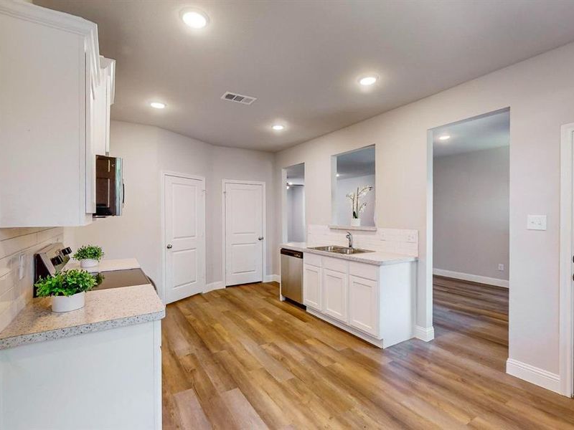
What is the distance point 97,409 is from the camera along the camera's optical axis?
1255 mm

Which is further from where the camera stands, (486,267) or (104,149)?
(486,267)

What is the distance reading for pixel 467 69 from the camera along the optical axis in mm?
2480

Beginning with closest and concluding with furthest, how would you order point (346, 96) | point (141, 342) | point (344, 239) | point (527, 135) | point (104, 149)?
1. point (141, 342)
2. point (104, 149)
3. point (527, 135)
4. point (346, 96)
5. point (344, 239)

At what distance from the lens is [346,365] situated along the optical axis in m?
2.56

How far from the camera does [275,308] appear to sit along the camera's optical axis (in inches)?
162

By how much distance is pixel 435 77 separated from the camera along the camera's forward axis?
2.60m

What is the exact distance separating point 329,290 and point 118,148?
336 centimetres

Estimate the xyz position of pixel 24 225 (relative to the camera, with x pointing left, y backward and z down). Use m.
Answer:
(1.09, -1.16, 0.04)

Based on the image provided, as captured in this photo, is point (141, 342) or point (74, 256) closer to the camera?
point (141, 342)

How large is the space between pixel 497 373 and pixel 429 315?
77 cm

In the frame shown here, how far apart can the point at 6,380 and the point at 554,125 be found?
361cm

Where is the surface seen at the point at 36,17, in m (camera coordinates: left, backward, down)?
(1.04, -1.16, -0.82)

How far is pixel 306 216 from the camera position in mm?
4902

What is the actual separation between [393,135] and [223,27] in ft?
7.51

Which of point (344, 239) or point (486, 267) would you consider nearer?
point (344, 239)

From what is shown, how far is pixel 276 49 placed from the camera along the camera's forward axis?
2.16 m

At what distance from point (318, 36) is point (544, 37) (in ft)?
5.28

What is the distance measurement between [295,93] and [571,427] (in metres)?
3.34

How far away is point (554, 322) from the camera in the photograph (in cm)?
220

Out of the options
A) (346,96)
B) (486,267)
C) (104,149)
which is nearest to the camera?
(104,149)

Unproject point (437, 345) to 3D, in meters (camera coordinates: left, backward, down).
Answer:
(-1.56, -2.97, 1.36)

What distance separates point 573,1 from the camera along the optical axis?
1708 millimetres
